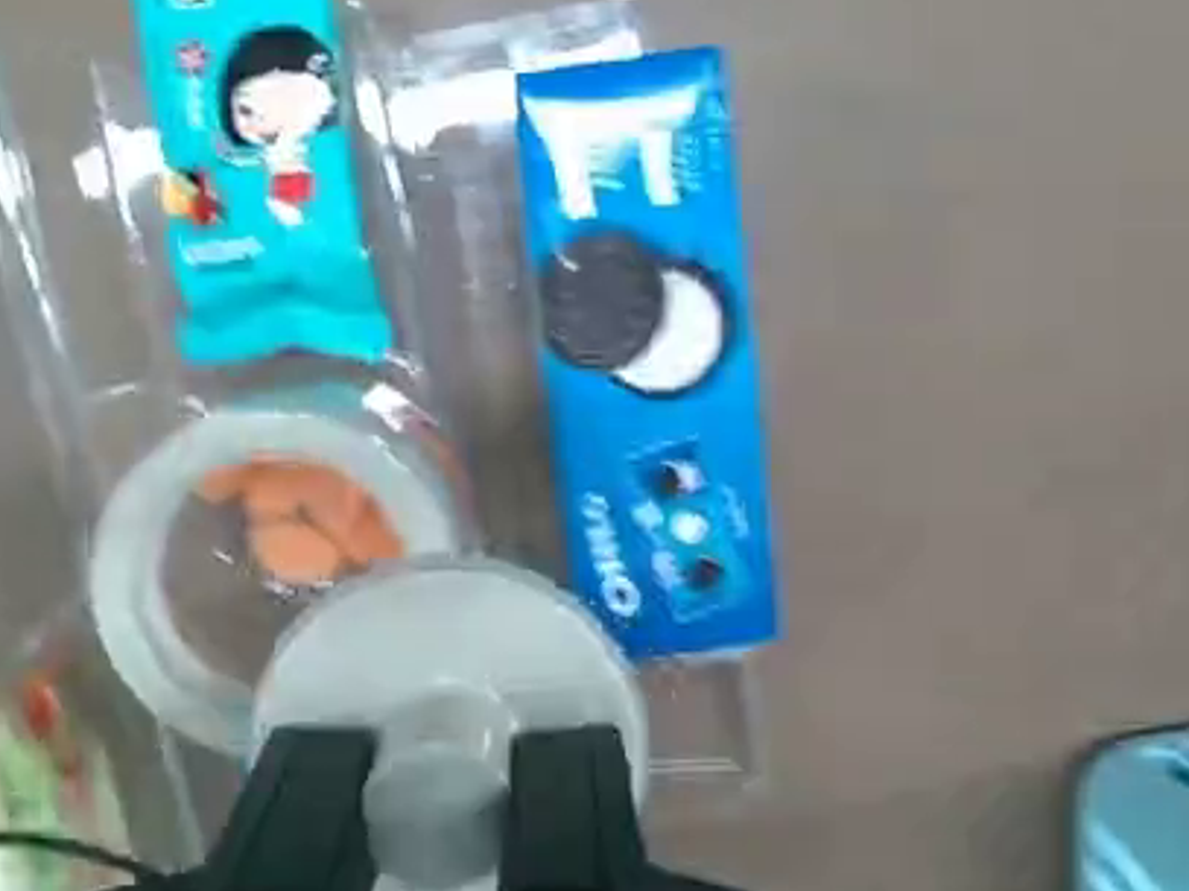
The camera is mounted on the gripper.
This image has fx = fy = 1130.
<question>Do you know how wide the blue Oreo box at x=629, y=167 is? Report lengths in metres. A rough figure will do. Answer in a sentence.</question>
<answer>The blue Oreo box at x=629, y=167 measures 0.06 m across.</answer>
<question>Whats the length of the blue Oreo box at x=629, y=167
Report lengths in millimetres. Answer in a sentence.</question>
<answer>The real-world length of the blue Oreo box at x=629, y=167 comes to approximately 173 mm.</answer>
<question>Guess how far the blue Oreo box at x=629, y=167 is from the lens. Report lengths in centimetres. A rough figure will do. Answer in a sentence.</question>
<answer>The distance between the lens and the blue Oreo box at x=629, y=167 is 32 cm.</answer>
